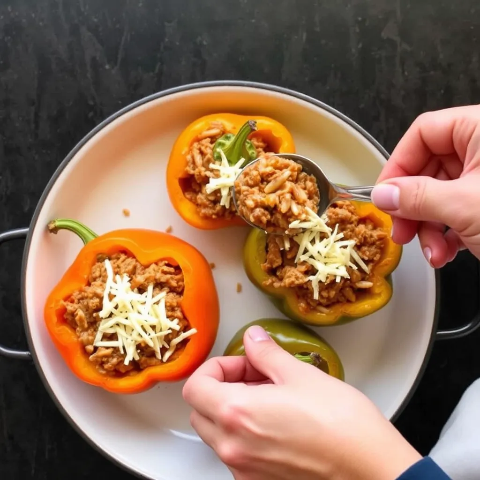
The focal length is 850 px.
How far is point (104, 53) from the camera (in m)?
0.491
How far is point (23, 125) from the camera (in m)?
0.494
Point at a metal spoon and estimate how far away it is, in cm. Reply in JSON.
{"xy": [322, 183], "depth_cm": 44.1}
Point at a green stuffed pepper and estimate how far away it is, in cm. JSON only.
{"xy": [338, 309], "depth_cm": 44.8}
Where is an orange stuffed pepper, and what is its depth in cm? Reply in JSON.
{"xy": [132, 309], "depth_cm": 43.0}
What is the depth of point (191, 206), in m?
0.459
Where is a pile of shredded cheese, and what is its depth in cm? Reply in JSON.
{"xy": [135, 319], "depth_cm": 42.7}
